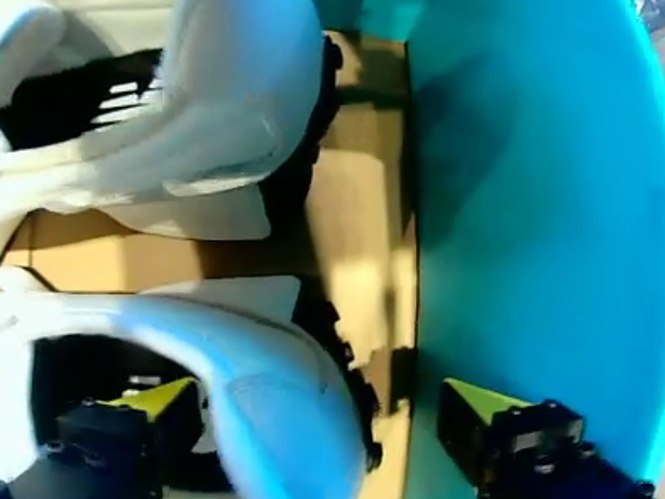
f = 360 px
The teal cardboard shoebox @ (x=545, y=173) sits 83 mm from the camera.
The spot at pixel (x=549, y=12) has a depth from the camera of 69 mm.
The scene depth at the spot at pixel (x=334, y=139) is 173 mm.
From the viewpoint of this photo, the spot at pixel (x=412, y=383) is 170 mm away.
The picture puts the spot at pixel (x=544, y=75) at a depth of 78 mm.
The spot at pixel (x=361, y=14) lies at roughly 161 mm from the camera.
